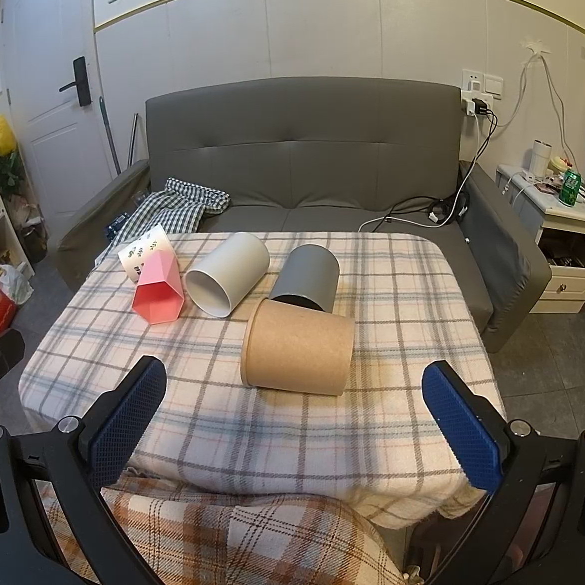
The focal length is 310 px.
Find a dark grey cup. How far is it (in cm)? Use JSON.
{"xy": [307, 278], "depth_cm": 31.7}
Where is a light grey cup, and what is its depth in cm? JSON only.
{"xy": [227, 272], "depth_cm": 34.1}
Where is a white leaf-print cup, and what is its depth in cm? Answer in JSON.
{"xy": [143, 249], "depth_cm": 40.6}
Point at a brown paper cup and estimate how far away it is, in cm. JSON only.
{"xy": [298, 347], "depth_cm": 23.8}
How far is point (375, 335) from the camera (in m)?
0.332
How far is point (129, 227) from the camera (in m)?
0.871
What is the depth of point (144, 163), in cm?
109.2
